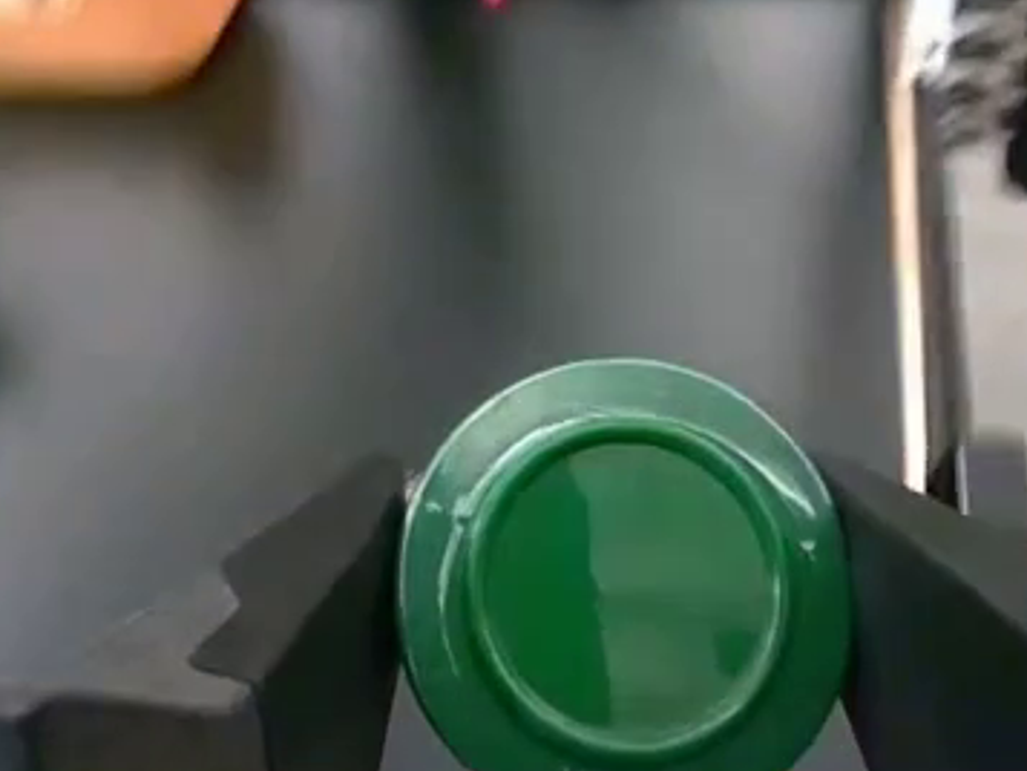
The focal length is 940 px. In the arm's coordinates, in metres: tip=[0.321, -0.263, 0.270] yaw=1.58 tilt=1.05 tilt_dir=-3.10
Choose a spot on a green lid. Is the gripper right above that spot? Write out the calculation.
Green lid: pixel (619, 579)
Going straight down, the gripper lands at: (611, 491)
Offset right in the image: about 0.000 m
Offset up in the image: about -0.017 m
Image right, in the arm's axes = (cos(yaw), sin(yaw)) = (cos(1.58), sin(1.58)) = (-0.009, 1.000)
Image up, in the arm's axes = (-sin(yaw), cos(yaw)) = (-1.000, -0.009)
Move = offset right * image right + offset up * image up = 0.000 * (-0.009, 1.000) + (-0.017) * (-1.000, -0.009) = (0.017, 0.000) m
Target = tip + move = (0.321, -0.263) + (0.017, 0.000) = (0.338, -0.263) m
Length of the move = sqrt(0.017^2 + 0.000^2) = 0.017 m
Lined up (within 0.02 m)? 0.017 < 0.02, so yes
